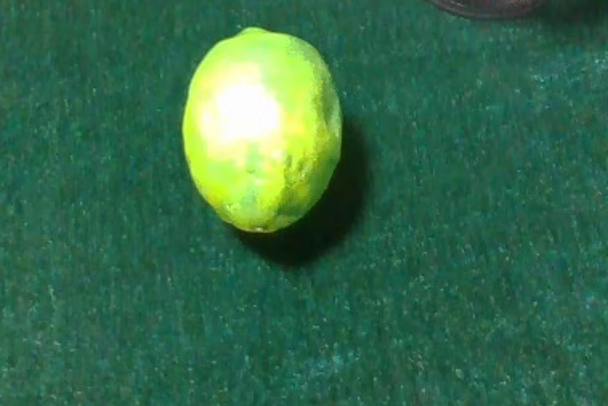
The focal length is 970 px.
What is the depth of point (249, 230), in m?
0.38
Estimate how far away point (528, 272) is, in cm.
39.5
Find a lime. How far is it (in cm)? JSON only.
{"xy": [262, 127], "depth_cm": 36.0}
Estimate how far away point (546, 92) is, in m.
0.45
